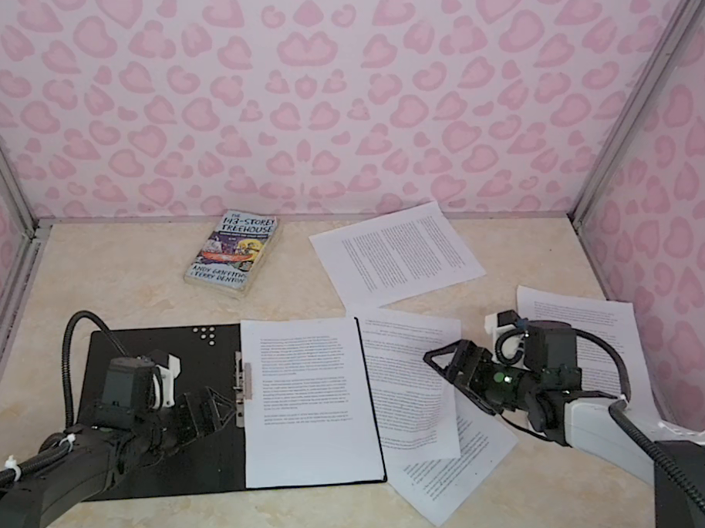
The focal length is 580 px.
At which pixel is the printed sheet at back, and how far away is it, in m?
(409, 251), 1.181 m
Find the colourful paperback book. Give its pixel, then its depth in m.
(228, 257), 1.133 m
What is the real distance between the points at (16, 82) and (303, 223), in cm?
60.3
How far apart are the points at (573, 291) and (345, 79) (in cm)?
59.9
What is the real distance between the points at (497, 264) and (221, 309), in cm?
55.8
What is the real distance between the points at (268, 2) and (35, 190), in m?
0.621
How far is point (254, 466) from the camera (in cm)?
88.0
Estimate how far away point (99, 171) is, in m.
1.176
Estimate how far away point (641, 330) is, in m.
1.061
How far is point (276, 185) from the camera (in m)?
1.207
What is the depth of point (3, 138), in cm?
110.9
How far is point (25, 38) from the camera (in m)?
0.964
